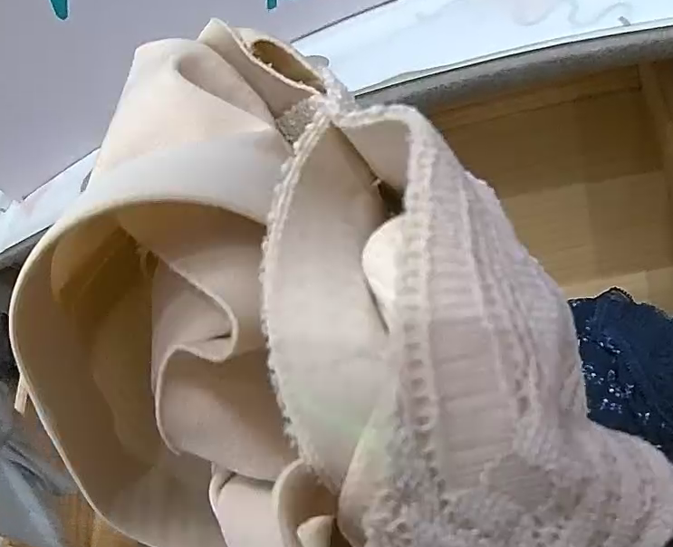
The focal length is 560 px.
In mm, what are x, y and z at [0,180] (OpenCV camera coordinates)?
(-216, -58, 304)

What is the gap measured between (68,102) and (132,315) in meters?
0.218

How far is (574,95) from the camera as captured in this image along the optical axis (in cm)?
29.2

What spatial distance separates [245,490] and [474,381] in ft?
0.119

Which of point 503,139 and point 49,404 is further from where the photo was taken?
point 503,139

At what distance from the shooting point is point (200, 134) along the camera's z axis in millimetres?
71

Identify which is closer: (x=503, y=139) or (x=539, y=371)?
(x=539, y=371)

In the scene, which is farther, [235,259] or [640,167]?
[640,167]

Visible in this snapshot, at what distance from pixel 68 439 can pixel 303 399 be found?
42mm

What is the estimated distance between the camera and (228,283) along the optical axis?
0.066 metres

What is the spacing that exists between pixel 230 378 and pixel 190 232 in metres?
0.019

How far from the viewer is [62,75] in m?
0.232

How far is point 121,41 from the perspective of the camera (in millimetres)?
218

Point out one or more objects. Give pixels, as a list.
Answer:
- beige lace underwear (312,366)

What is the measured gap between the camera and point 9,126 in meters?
0.262

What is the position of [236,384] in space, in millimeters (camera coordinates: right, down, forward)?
(-13, 14, 69)

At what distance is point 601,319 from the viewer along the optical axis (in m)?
0.222

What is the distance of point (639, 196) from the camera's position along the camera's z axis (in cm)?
26.7
